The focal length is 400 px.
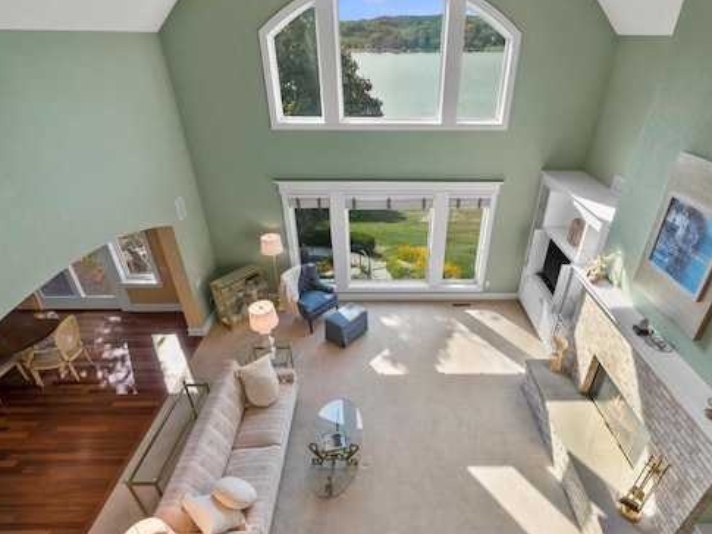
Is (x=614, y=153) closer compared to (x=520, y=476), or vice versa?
(x=520, y=476)

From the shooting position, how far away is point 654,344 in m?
3.55

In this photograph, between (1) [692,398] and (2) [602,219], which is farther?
(2) [602,219]

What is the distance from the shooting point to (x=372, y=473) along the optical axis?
453 cm

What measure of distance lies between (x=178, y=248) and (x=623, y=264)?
6028 millimetres

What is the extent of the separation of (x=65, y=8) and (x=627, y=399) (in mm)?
6589

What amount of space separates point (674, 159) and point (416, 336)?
4225mm

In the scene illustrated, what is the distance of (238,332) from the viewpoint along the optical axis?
6.99 meters

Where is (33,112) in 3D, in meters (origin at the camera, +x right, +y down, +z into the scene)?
(-2.80, -1.35, 3.76)

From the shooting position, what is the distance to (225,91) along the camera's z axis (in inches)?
239

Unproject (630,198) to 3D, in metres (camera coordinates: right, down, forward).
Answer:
(3.01, -0.74, 4.16)

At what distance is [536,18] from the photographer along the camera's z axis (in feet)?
17.4

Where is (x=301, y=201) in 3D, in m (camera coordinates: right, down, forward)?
(-0.89, -1.10, 6.88)

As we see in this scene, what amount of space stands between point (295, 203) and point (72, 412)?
427 cm

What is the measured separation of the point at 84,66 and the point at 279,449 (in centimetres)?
452

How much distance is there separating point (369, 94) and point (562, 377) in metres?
4.91

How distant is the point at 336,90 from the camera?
5.96 meters

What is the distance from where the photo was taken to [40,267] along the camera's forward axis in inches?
151

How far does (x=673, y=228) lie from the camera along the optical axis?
3449 millimetres

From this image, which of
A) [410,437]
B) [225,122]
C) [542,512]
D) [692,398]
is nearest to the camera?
[692,398]

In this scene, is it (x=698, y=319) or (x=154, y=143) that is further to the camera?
(x=154, y=143)

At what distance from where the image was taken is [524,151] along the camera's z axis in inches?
242

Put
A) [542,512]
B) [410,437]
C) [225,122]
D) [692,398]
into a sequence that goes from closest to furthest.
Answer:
[692,398] → [542,512] → [410,437] → [225,122]
